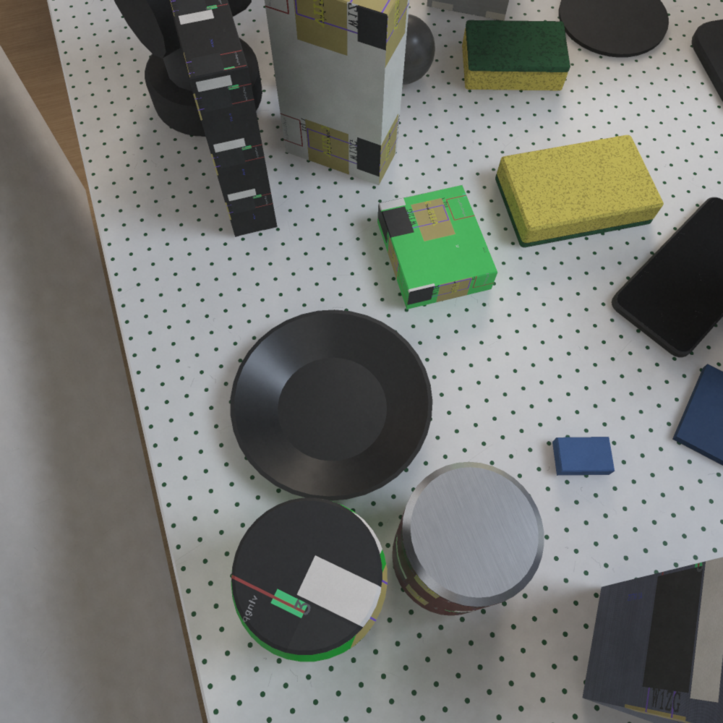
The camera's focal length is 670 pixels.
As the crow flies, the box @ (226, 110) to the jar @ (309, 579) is 287 millimetres.
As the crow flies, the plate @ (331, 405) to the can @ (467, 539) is 170 millimetres.
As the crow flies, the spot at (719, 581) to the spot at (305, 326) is 307 millimetres.
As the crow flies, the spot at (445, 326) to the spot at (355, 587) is 241 millimetres.
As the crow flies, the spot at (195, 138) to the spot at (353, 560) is 412 millimetres.
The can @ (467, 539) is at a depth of 341 millimetres.
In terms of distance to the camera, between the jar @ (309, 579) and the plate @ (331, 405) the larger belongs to the plate.
